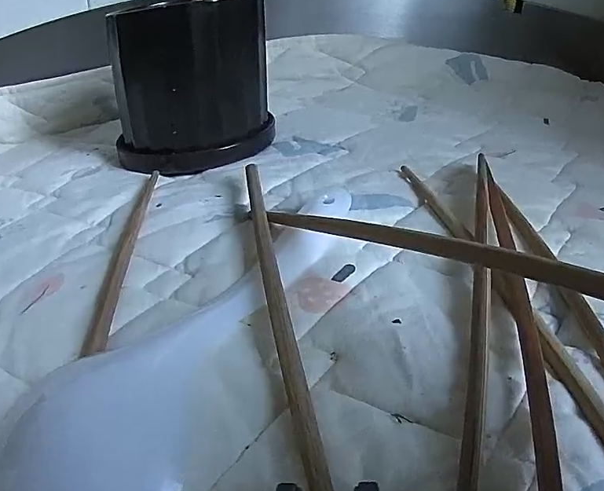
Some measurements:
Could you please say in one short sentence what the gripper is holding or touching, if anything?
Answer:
The gripper does not appear to be holding anything.
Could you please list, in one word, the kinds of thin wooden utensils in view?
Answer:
Chopsticks
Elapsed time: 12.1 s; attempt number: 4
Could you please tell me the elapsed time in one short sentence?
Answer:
The elapsed time is 12.1 s.
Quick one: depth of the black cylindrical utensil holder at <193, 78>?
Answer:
roughly 27.3cm
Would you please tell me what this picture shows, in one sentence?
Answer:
Several wooden chopsticks and a white plastic spoon lie on a pale quilted cloth with a faded pattern, near a black cylindrical container.
